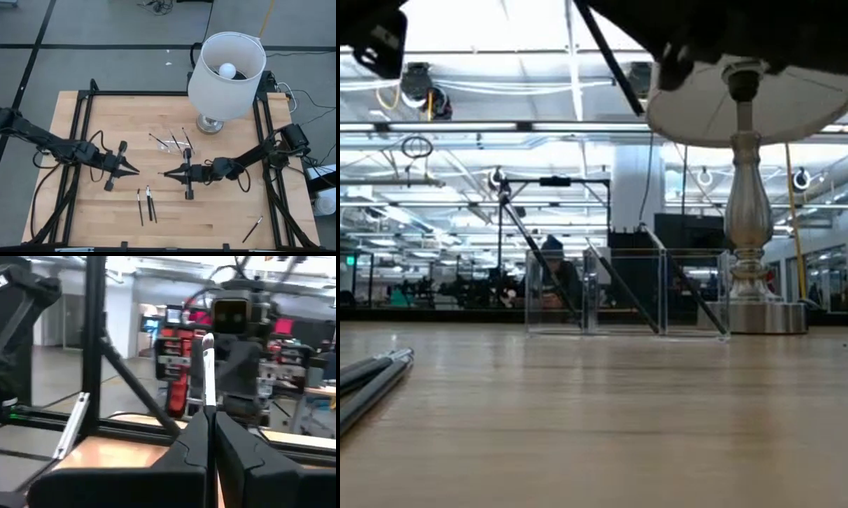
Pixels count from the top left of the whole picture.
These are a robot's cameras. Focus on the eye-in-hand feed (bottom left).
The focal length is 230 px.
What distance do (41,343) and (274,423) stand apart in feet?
16.85

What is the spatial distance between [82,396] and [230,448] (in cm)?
51.3

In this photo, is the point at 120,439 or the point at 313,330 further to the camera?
the point at 313,330

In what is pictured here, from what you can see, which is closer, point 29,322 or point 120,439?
point 120,439

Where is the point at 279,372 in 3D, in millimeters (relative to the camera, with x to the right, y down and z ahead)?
(127, -12, 248)

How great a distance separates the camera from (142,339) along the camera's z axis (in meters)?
4.98

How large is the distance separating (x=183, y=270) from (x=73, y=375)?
116.05 inches

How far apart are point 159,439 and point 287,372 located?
36.8cm

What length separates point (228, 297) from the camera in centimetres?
25.9

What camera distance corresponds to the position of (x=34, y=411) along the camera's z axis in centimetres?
62.2

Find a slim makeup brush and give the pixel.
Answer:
(208,372)

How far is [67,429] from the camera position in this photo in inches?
19.62

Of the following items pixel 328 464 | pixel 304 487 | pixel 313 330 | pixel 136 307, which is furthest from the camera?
pixel 136 307

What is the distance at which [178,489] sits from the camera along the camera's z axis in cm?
3.5

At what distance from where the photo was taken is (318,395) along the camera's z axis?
6.246 feet

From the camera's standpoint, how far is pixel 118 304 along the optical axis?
4.95 m

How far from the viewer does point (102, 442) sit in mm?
537

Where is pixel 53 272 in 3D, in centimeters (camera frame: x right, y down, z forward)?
(-237.0, -229.8, 490.6)
